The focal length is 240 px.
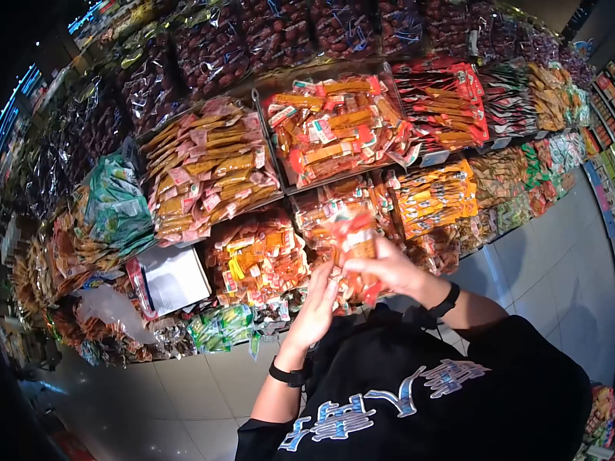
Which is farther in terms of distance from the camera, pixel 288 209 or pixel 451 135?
pixel 288 209

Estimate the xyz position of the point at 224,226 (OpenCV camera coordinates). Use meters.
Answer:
(-0.235, -0.011, 0.642)

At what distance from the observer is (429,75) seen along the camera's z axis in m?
0.433

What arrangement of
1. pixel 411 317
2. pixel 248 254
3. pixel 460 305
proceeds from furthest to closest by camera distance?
pixel 248 254
pixel 411 317
pixel 460 305

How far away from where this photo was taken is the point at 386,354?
0.334m

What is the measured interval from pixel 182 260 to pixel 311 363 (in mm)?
445

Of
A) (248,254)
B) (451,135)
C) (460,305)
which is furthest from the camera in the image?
(248,254)

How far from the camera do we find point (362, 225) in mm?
335

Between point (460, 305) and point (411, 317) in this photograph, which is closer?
point (460, 305)

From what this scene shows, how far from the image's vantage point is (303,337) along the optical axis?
0.344 m

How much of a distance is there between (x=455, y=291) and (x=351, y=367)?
216 millimetres

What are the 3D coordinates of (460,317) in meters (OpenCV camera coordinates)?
(0.254, 0.151, 0.320)

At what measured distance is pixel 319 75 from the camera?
0.533 meters

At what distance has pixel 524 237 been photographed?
4.993ft

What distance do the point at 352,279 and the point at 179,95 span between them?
51.5 centimetres

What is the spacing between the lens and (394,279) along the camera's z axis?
1.125ft

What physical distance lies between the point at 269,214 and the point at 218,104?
324 millimetres

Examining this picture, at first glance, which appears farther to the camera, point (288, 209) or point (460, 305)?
point (288, 209)

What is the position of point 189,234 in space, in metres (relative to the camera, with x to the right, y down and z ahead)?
(-0.242, 0.007, 0.439)

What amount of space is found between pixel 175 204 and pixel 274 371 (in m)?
0.361

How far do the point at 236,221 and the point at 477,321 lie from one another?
61.7 cm

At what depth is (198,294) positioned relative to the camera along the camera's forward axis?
590mm

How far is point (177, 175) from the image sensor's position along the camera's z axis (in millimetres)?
384
